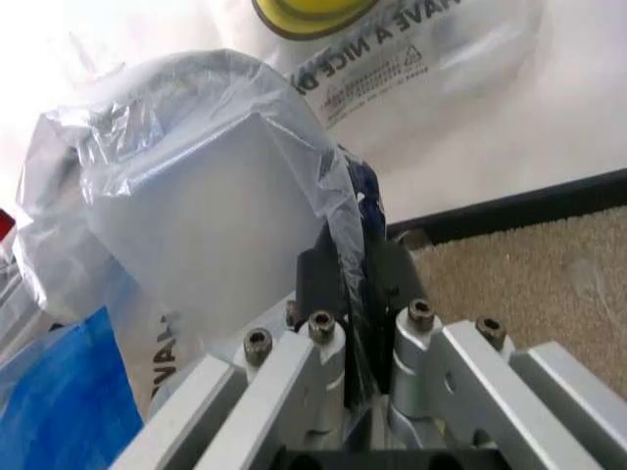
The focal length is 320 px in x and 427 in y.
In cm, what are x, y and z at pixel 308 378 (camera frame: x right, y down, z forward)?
(0.0, 2.4, 7.3)

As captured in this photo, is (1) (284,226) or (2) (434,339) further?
(1) (284,226)

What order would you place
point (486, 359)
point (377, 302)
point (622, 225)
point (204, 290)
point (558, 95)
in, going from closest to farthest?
point (486, 359), point (377, 302), point (204, 290), point (558, 95), point (622, 225)

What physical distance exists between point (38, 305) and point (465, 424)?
196mm

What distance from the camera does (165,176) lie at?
0.444 feet

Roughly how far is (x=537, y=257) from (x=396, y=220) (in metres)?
0.201

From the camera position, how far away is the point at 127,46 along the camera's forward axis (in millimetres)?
399

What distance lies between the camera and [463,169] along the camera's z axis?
17.24 inches

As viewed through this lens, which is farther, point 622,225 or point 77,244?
point 622,225

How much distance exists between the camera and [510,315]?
431 millimetres

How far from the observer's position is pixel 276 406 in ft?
0.205

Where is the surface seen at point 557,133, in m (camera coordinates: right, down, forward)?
(0.307, -0.098, 0.387)

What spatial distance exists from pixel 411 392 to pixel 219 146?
0.096 metres

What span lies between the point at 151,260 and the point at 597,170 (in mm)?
526

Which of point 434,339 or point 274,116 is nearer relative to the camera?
point 434,339

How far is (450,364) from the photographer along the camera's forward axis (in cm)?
7.6

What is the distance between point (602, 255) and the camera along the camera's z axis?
1.354ft

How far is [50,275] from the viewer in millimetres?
159

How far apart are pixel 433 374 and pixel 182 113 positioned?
121 millimetres

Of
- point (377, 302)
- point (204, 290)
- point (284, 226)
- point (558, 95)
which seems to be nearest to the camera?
point (377, 302)

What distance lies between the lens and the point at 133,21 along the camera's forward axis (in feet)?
1.243

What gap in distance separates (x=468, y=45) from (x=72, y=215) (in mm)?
363

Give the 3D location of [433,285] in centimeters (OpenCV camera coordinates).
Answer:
(19.6, 5.5, 50.0)
